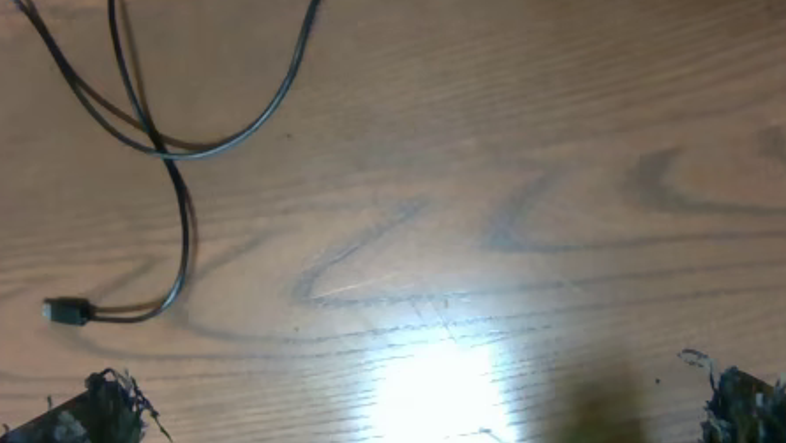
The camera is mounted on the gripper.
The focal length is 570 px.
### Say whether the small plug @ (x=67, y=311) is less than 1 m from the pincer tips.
Yes

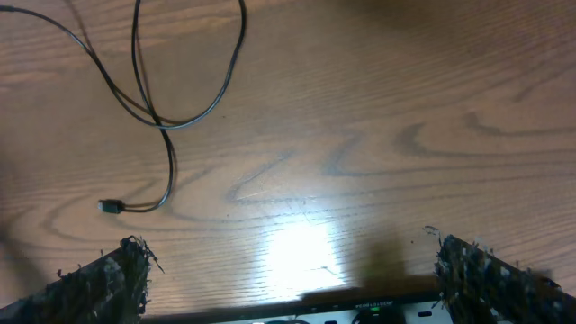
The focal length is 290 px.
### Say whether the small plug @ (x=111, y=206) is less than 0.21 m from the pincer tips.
No

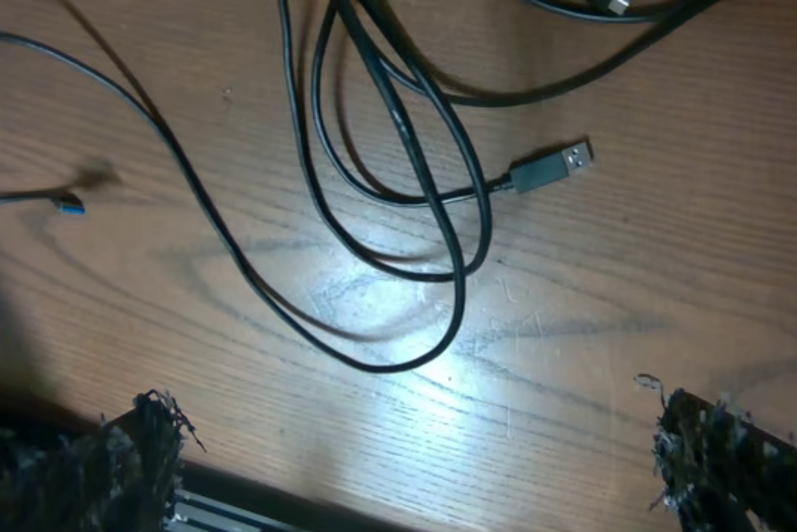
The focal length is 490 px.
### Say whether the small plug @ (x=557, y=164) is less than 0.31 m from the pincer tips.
Yes

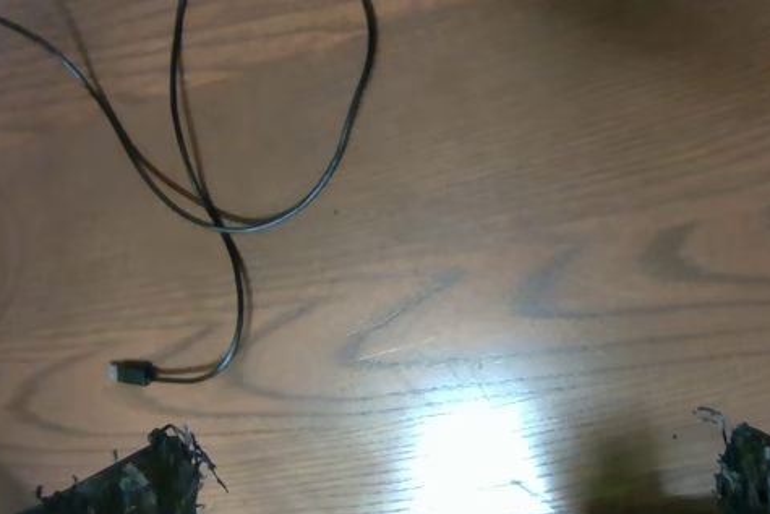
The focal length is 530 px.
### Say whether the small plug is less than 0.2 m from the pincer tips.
No

